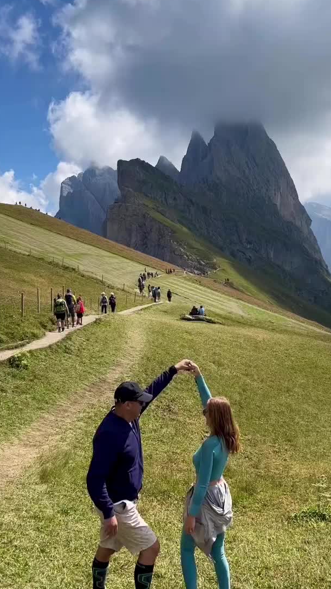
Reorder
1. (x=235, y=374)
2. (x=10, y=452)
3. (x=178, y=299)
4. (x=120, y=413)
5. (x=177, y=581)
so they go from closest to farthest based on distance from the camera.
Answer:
1. (x=120, y=413)
2. (x=177, y=581)
3. (x=10, y=452)
4. (x=235, y=374)
5. (x=178, y=299)

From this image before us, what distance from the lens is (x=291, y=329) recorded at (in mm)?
57144

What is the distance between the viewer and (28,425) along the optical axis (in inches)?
664

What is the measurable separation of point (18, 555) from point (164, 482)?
6.11m

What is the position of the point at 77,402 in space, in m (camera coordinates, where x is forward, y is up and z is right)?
(20.12, -5.46, -4.44)

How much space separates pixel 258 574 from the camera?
833cm

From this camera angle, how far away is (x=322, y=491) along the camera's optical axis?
13.9 metres

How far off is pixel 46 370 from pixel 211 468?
17301mm

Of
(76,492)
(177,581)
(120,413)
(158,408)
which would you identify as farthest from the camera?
(158,408)

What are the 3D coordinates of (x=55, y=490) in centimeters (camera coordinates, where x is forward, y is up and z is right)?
(1194, -585, -329)

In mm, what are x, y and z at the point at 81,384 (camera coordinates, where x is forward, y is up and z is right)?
(22033, -4992, -4625)

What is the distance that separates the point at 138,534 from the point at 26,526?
16.6ft

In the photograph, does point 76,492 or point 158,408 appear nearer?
point 76,492

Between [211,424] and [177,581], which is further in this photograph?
[177,581]

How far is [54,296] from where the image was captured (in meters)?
44.3

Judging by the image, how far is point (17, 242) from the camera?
7885cm

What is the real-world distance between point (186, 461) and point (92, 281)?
4905 cm

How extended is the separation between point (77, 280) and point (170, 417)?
4096 centimetres

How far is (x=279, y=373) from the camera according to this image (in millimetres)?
30179

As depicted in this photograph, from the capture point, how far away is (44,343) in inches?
1001

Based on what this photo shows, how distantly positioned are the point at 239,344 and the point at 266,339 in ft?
17.6

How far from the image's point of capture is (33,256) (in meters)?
67.9

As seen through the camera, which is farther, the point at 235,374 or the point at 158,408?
the point at 235,374
